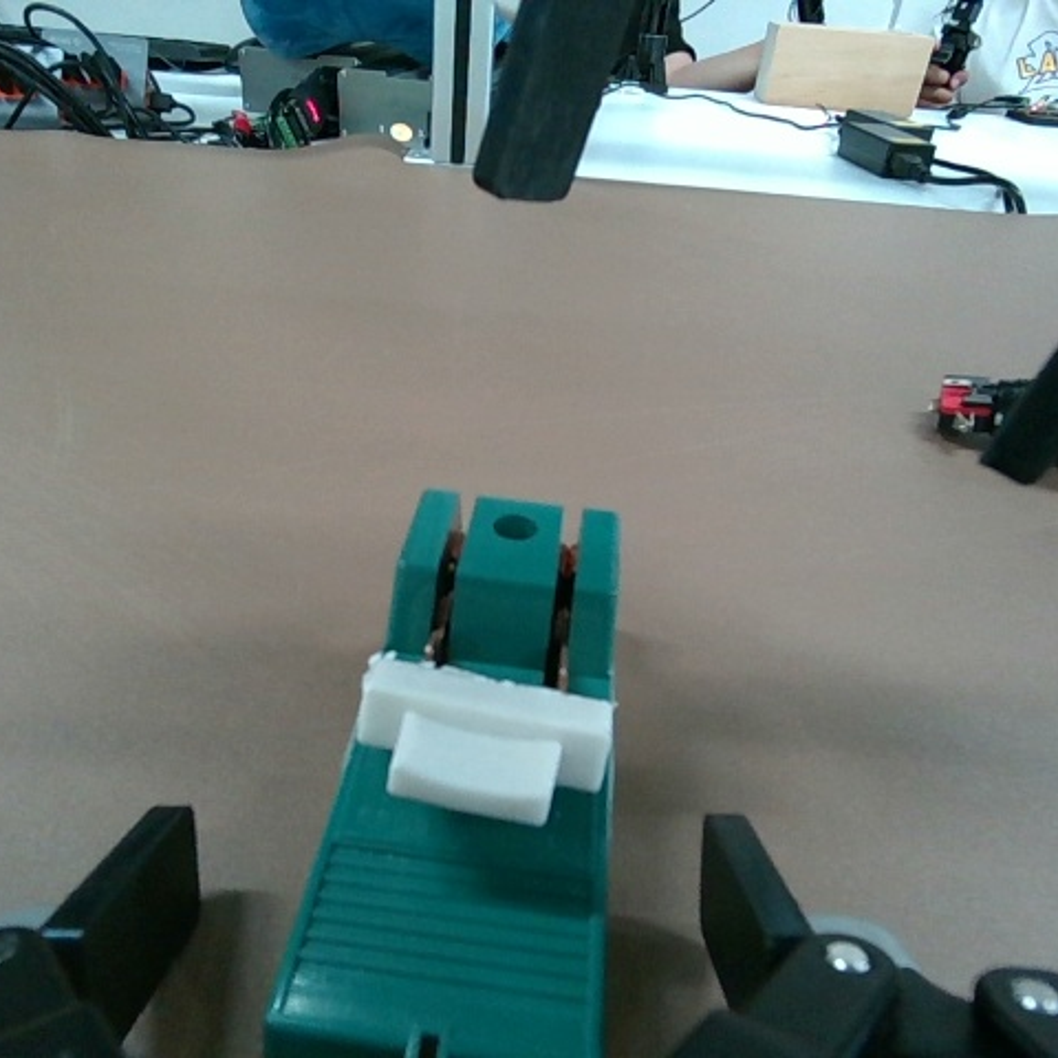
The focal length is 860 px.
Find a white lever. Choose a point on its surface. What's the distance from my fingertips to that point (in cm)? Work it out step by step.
Where the fingertips would meet: at (451, 861), depth ≈ 16.4 cm
White lever: at (483, 748), depth ≈ 12.2 cm
Ahead = object depth - fingertip depth = 12.2 - 16.4 = -4.2 cm
Right of the fingertips ≈ 0.7 cm
Down from the fingertips ≈ -3.2 cm
Straight-line distance = sqrt(ahead^2 + right^2 + down^2) = sqrt((-4.2)^2 + 0.7^2 + (-3.2)^2) = 5.3 cm
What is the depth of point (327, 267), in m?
0.428
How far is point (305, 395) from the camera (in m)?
0.312
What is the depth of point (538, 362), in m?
0.351
